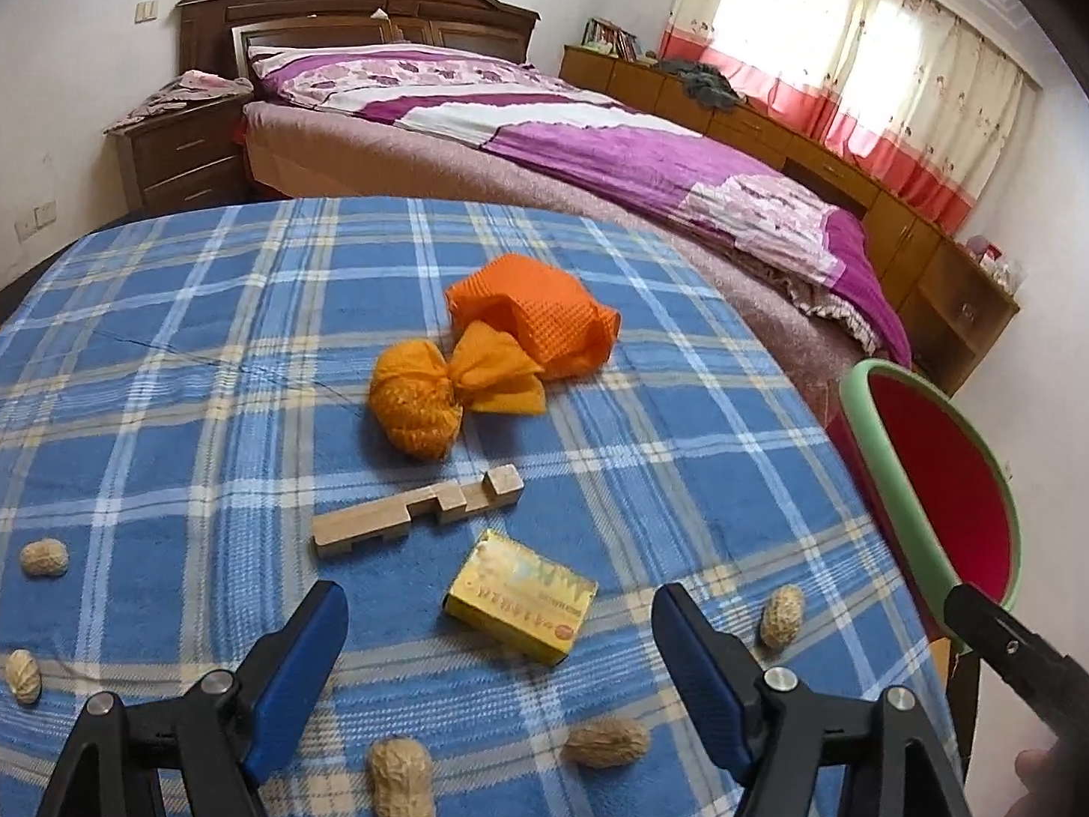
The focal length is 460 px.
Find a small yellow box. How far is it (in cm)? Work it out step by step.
Location: (507, 592)
Edge pixels: (462, 568), (579, 628)
Span in the image = √((579 − 462)² + (628 − 568)²) = 131 px
Physical span ≈ 4.0 cm
Distance = focal length × physical span ÷ span in the image = 460 × 4.0 ÷ 131 = 14.0 cm
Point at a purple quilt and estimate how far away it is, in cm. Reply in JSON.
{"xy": [660, 169], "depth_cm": 68.6}
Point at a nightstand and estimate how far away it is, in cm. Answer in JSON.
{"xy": [178, 160], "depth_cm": 94.8}
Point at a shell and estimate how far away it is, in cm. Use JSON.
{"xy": [786, 606], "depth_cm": 15.1}
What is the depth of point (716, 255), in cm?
64.1
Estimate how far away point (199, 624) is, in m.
0.119
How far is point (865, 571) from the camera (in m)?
0.186
